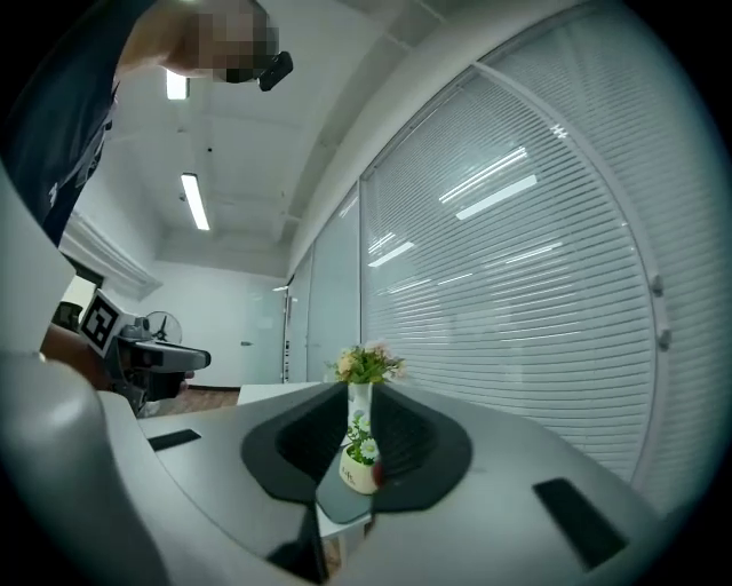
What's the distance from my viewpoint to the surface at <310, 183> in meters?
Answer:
Around 1.88 m.
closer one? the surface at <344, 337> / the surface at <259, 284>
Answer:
The surface at <344, 337>.
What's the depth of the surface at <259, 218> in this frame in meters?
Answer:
Around 2.23 m.
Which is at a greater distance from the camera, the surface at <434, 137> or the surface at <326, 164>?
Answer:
The surface at <326, 164>.
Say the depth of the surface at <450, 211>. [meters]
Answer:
Around 0.52 m.
